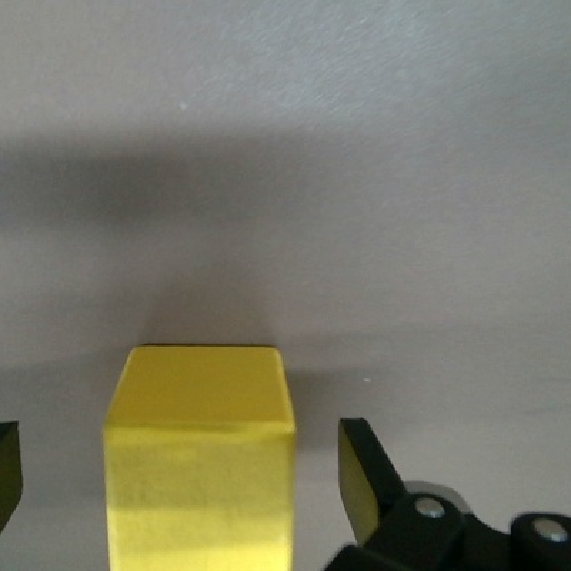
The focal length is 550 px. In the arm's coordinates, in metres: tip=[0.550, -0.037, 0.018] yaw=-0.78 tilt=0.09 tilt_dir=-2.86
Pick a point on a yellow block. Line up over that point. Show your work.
Yellow block: at (201, 421)
Going straight down, the gripper lands at: (179, 431)
Error right in the picture ~ 0.008 m
Error up in the picture ~ 0.015 m
Picture right, in the arm's axes = (cos(yaw), sin(yaw)) = (cos(-0.78), sin(-0.78)) = (0.711, -0.703)
Picture up, in the arm's axes = (-sin(yaw), cos(yaw)) = (0.703, 0.711)
Move = error right * picture right + error up * picture up = 0.008 * (0.711, -0.703) + 0.015 * (0.703, 0.711) = (0.016, 0.005) m
Target = tip + move = (0.550, -0.037) + (0.016, 0.005) = (0.566, -0.032) m
Length of the move = sqrt(0.016**2 + 0.005**2) = 0.017 m
Lined up already (within 0.02 m)? 0.017 < 0.02, so yes
